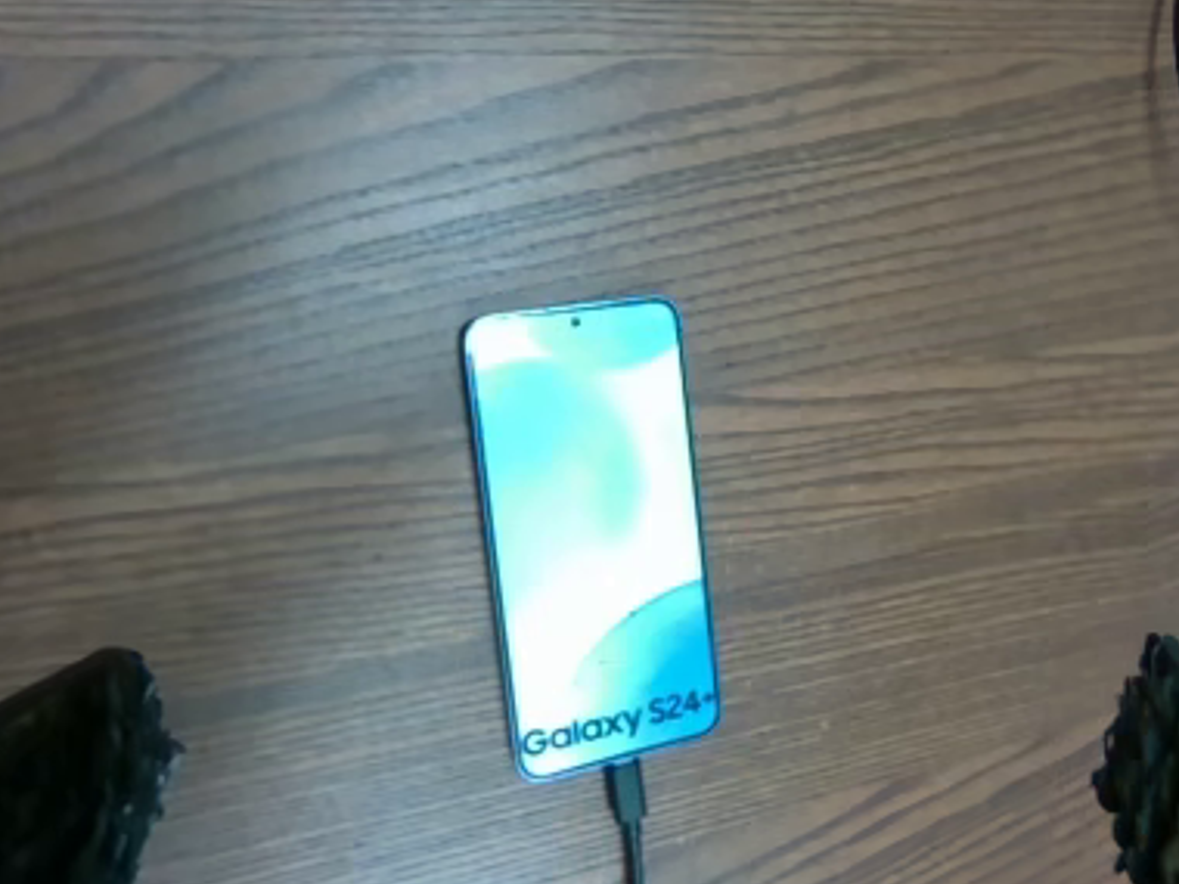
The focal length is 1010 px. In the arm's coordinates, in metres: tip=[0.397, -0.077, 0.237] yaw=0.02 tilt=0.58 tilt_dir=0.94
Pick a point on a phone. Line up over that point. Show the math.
Phone: pixel (578, 364)
Spot straight below the gripper: (370, 452)
Offset right in the image ~ 0.067 m
Offset up in the image ~ 0.028 m
Image right, in the arm's axes = (cos(yaw), sin(yaw)) = (cos(0.02), sin(0.02)) = (1.000, 0.020)
Image up, in the arm's axes = (-sin(yaw), cos(yaw)) = (-0.020, 1.000)
Move = offset right * image right + offset up * image up = 0.067 * (1.000, 0.020) + 0.028 * (-0.020, 1.000) = (0.066, 0.029) m
Target = tip + move = (0.397, -0.077) + (0.066, 0.029) = (0.463, -0.048) m
Distance to move = sqrt(0.066**2 + 0.029**2) = 0.072 m
Lined up to begin with (within 0.02 m)? 0.072 >= 0.02, so no
